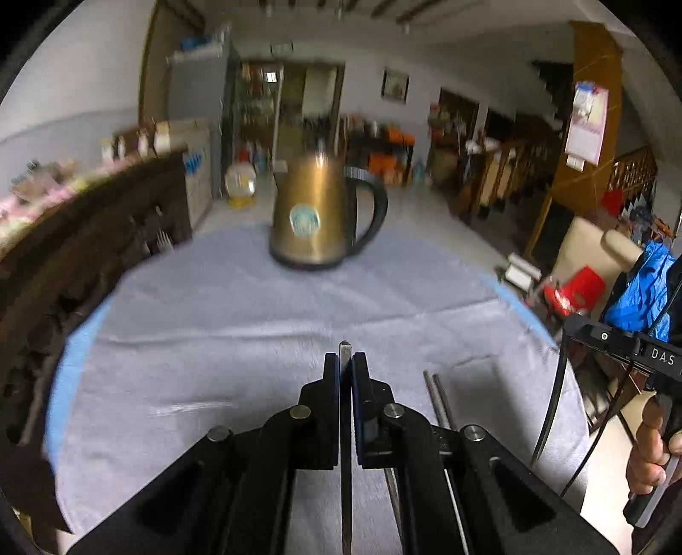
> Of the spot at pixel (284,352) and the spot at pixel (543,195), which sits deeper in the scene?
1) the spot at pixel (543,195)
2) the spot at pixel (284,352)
1) the spot at pixel (543,195)
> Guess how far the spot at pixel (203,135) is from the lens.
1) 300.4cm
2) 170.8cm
2) 170.8cm
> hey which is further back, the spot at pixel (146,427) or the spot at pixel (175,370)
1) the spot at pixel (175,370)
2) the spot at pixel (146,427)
1) the spot at pixel (175,370)
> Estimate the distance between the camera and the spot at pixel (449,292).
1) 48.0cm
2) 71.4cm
1) 48.0cm
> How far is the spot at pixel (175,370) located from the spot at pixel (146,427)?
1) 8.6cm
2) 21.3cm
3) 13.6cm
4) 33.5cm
1) 8.6cm
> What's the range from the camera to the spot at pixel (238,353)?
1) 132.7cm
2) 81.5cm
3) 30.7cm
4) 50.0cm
3) 30.7cm
